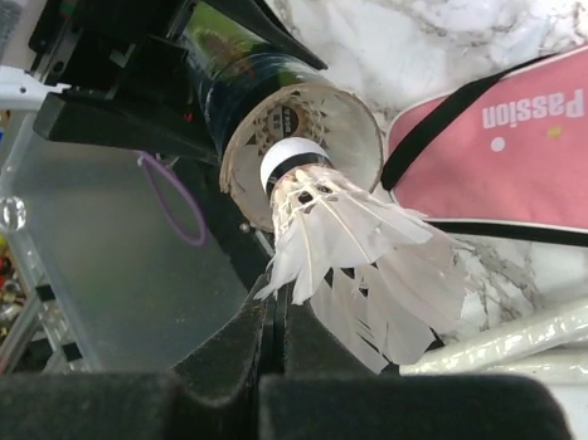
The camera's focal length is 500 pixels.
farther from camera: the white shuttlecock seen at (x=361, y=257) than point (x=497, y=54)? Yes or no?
No
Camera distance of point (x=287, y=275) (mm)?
135
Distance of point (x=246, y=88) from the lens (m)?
0.222
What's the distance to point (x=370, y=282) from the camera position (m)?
0.144
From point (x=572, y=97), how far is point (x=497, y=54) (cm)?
7.9
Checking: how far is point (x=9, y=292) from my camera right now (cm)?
202.9
